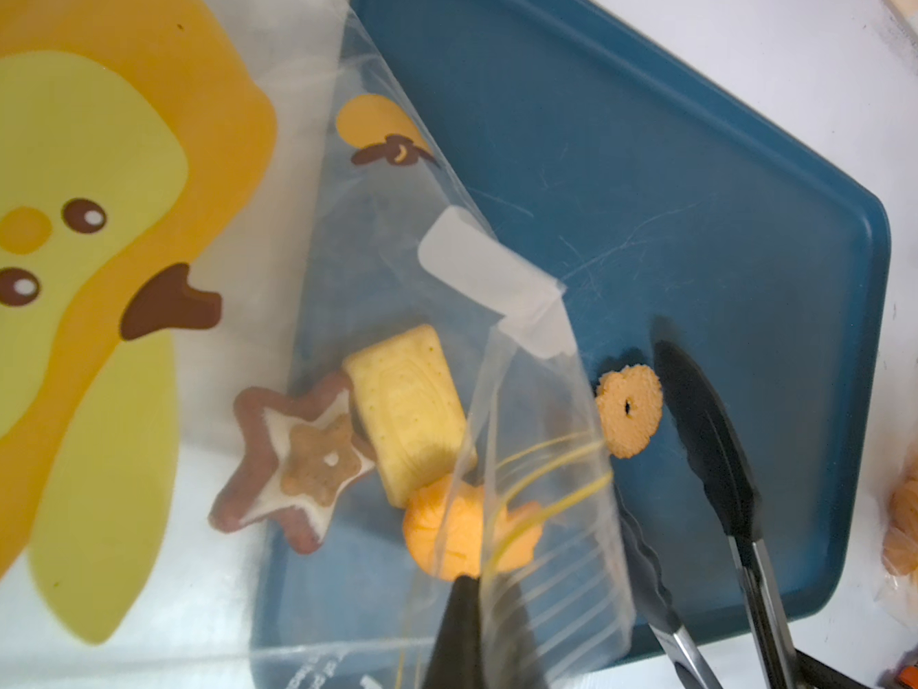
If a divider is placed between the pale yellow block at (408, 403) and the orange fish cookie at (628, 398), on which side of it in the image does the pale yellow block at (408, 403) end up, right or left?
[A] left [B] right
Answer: [A]
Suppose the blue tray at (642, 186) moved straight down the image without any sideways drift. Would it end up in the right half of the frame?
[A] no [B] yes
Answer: [B]
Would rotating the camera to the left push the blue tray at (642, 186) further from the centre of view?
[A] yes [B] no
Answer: [A]
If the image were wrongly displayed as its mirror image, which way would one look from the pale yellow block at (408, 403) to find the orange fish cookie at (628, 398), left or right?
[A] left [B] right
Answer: [A]
